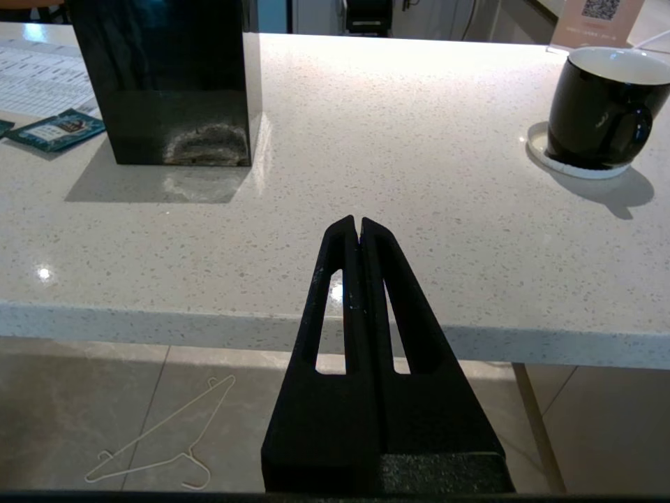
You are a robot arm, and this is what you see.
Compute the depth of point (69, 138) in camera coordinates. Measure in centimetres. 43.7cm
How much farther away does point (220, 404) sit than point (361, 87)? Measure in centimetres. 55.1cm
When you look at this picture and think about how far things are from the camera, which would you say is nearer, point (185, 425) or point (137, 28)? Point (137, 28)
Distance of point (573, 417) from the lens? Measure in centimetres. 104.3cm
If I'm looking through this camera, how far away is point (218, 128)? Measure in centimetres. 38.2cm
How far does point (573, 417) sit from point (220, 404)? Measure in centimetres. 84.4cm
